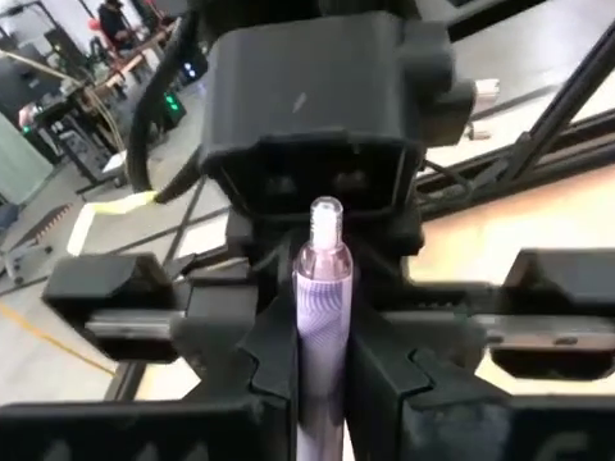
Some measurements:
Input: how far away is the surface at [162, 33] from the camera in this shot
a: 7.27 metres
b: 4.98 metres
Output: b
Input: how far away is the surface at [436, 54] from the camera in this shot
a: 0.07 metres
b: 0.09 metres
Output: b
Input: how far away is the surface at [54, 132] from the camera in this shot
a: 3.71 metres
b: 2.10 metres
c: 1.19 metres
Output: a
Input: how far away is the surface at [158, 359] from the camera in this shot
a: 0.15 metres
b: 0.07 metres
Output: a
Input: how far away is the surface at [340, 127] from the camera in this shot
a: 0.19 metres
b: 0.09 metres
Output: b
